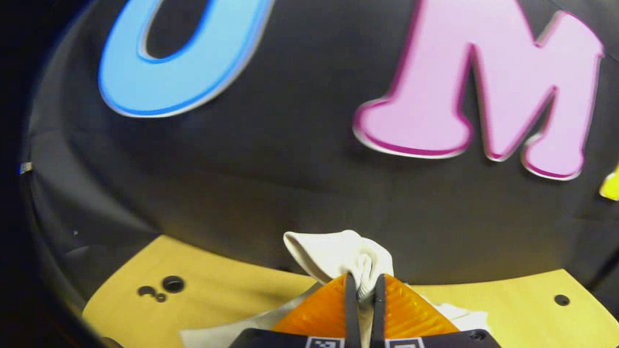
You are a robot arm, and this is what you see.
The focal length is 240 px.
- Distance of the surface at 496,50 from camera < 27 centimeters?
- yes
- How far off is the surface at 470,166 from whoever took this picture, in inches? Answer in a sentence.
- The surface at 470,166 has a depth from the camera of 8.1 inches.
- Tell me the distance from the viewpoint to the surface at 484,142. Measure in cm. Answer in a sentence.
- The distance from the camera to the surface at 484,142 is 18.8 centimeters.
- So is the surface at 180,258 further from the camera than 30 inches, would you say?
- no
